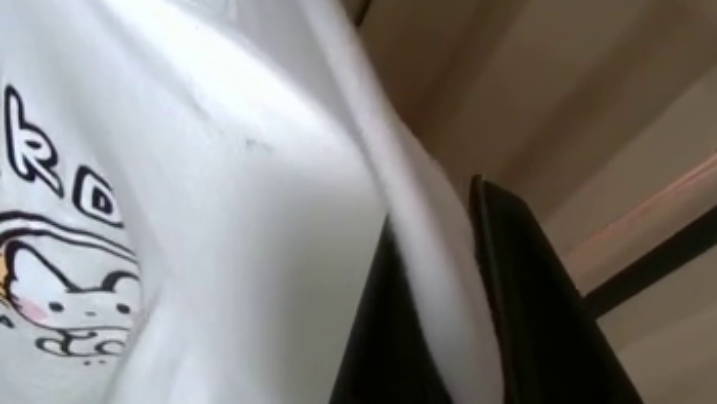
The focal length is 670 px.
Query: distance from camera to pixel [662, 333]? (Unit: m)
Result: Approximately 1.010 m
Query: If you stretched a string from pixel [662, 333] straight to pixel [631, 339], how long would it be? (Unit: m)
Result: Approximately 0.055 m
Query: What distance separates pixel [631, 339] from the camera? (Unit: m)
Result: Approximately 1.050 m
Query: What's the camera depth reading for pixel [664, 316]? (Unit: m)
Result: Approximately 0.986 m
